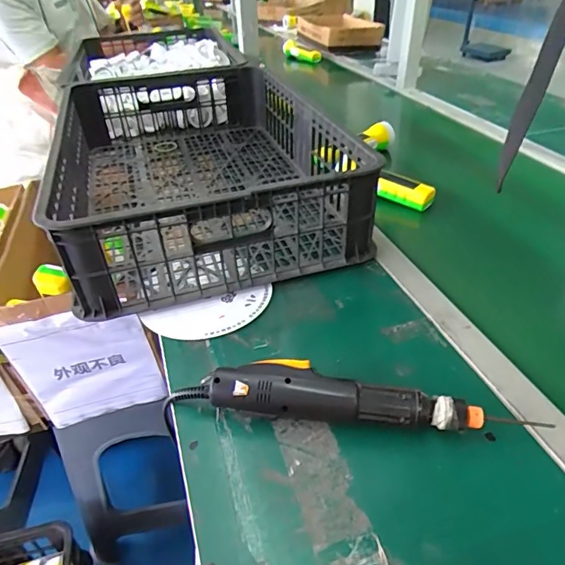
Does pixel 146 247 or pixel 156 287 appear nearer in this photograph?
pixel 156 287

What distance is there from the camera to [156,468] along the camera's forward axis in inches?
50.86

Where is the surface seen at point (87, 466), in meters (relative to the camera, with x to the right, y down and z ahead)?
(-0.368, 0.348, 0.868)

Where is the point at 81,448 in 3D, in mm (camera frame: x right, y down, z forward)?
(-363, 299, 831)

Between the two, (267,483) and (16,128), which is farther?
(16,128)

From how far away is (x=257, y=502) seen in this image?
371 mm

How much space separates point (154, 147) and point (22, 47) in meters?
0.807

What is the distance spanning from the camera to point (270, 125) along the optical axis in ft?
3.272

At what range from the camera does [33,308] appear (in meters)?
0.599

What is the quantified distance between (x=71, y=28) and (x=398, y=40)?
100.2cm

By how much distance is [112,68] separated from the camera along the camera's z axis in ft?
4.333

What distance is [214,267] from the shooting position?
24.49 inches

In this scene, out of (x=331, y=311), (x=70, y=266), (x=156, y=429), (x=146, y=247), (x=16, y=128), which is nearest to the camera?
(x=70, y=266)

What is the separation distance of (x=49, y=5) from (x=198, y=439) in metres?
1.520

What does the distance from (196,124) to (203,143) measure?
0.360ft

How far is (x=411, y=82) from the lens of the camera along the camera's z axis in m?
1.324

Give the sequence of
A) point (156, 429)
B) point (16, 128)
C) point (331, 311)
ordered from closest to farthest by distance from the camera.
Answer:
point (331, 311) < point (156, 429) < point (16, 128)

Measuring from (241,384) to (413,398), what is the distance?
0.153 m

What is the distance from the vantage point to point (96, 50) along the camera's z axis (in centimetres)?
129.8

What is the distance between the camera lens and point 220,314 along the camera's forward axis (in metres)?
0.555

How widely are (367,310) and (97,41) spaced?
1.225m

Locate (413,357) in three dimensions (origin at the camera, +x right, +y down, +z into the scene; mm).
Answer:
(140, 79, 489)

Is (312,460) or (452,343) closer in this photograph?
(312,460)
